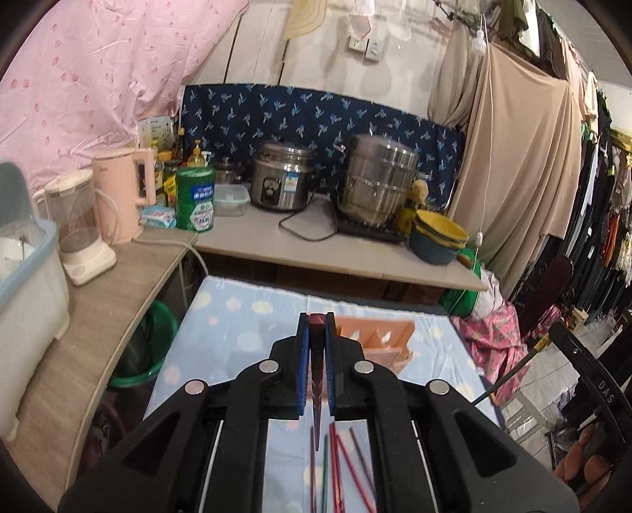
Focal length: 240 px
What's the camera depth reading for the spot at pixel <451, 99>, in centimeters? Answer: 92.4 cm
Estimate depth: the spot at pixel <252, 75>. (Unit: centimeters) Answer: 92.9 cm
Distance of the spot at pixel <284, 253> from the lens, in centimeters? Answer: 69.1 cm
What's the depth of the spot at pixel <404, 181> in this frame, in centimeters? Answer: 78.8 cm
